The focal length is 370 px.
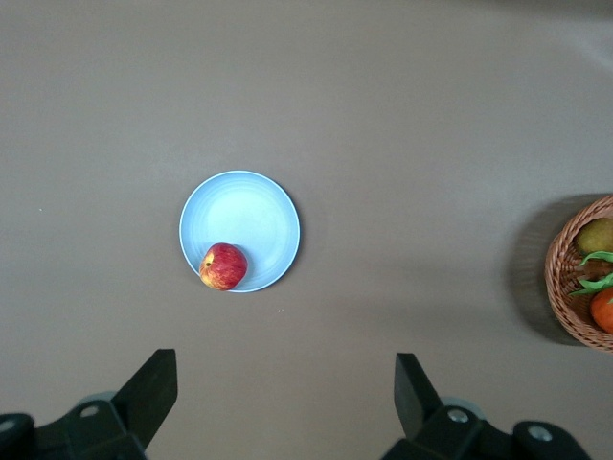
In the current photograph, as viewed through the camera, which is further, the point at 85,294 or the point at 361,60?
the point at 85,294

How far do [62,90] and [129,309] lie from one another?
0.393 m

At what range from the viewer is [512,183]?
60.1 cm

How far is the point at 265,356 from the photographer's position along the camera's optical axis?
64.1 cm

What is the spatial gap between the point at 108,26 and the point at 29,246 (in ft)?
1.331

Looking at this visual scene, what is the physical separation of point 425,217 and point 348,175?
0.475 feet

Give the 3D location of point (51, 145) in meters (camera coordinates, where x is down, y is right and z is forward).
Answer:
(-0.154, -0.448, 0.638)

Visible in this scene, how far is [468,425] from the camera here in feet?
0.329

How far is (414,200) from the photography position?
611mm

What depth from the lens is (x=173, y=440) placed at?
2.167ft

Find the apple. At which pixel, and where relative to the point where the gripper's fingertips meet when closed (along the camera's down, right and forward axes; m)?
(223,267), offset (-0.010, -0.122, 0.408)

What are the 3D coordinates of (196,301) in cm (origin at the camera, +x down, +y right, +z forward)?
(11.7, -19.5, 64.2)

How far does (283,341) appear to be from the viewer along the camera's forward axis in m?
0.637

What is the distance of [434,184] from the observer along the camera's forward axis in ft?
1.993

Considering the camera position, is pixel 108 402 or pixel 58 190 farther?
pixel 58 190

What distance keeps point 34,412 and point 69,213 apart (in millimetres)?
370

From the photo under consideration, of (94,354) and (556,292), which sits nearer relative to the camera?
(556,292)

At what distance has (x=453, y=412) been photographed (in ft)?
0.348
